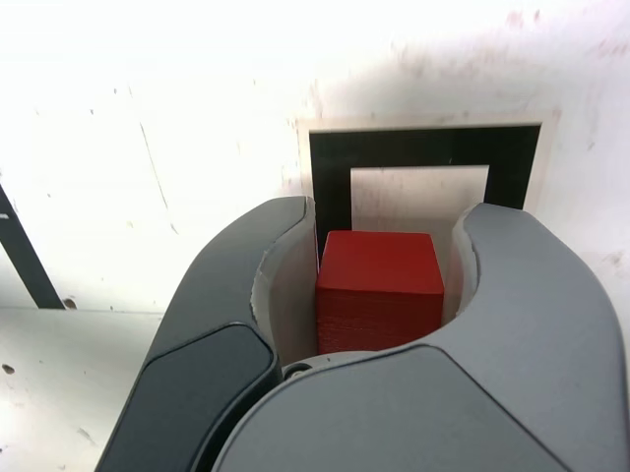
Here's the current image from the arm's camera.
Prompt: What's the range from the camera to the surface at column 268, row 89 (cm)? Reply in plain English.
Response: The surface at column 268, row 89 sits 16.4 centimeters from the camera.

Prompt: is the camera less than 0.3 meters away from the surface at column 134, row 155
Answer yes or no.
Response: Yes

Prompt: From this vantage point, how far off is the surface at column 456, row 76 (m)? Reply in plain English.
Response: Relative to the camera, the surface at column 456, row 76 sits at a depth of 0.153 meters.

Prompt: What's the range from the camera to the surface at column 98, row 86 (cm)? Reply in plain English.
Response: The distance between the lens and the surface at column 98, row 86 is 17.2 centimeters.

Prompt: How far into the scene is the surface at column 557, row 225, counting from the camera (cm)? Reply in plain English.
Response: The z-distance from the camera to the surface at column 557, row 225 is 17.9 centimeters.

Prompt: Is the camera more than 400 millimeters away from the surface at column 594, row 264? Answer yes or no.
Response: No

